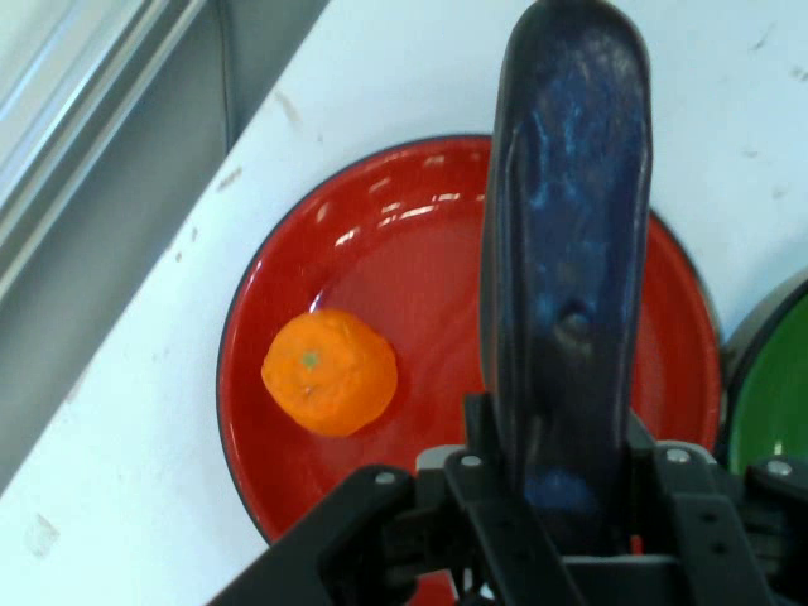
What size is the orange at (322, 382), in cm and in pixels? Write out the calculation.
Actual size ≈ 5.9 cm
Edge pixels: (294, 418), (367, 326)
Apparent size = √((367 - 294)² + (418 - 326)²) = 117 px
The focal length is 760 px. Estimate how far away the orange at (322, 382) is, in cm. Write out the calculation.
Depth = focal length · actual size / apparent size = 760 · 5.9 / 117 = 38.3 cm
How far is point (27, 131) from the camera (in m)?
0.45
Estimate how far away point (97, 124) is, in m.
0.47
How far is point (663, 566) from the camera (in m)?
0.11
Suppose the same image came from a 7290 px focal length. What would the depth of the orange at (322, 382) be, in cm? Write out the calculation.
Depth = focal length · actual size / apparent size = 7290 · 5.9 / 117 = 367.6 cm
